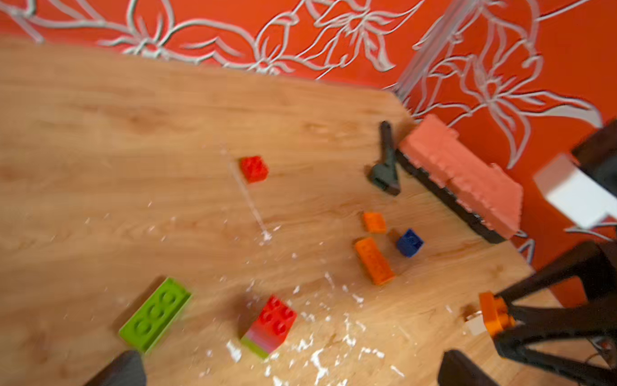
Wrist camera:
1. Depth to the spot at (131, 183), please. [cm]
36.4 cm.
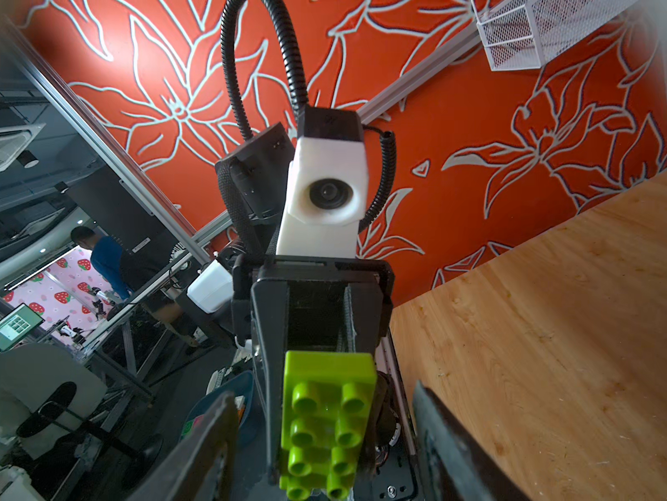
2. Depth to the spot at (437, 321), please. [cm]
63.9 cm.
